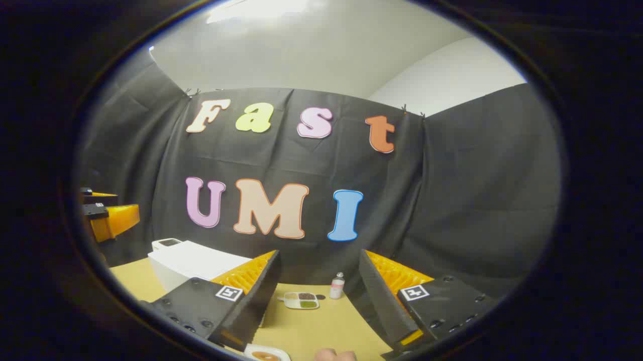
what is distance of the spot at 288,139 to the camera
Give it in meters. Estimated at 0.801 m.
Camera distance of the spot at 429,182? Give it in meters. Roughly 0.770 m from the viewpoint.
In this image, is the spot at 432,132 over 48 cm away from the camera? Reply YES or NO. YES
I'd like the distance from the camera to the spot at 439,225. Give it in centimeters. The camera is 62.4 cm from the spot at 439,225.
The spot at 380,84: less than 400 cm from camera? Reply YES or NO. YES
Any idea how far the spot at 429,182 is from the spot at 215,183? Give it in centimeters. It comes to 116.2 cm.
